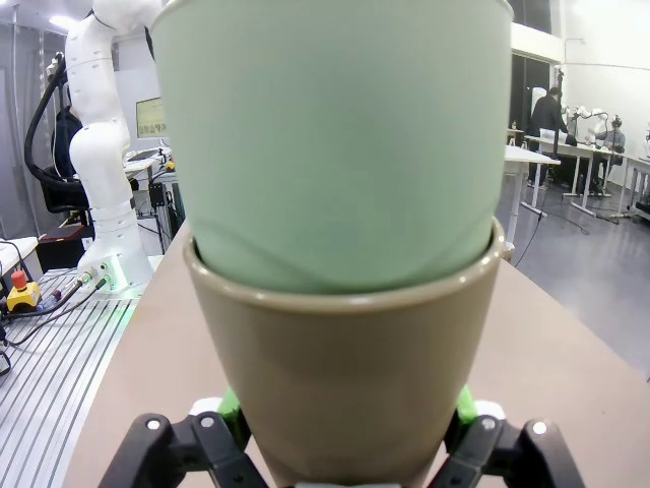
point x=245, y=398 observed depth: 8.5 centimeters.
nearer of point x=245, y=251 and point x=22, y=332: Point x=245, y=251.
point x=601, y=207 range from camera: 375.2 centimeters.
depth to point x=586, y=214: 370.8 centimeters.
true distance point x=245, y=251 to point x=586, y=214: 491.5 centimeters.
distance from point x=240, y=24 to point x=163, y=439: 9.4 centimeters.
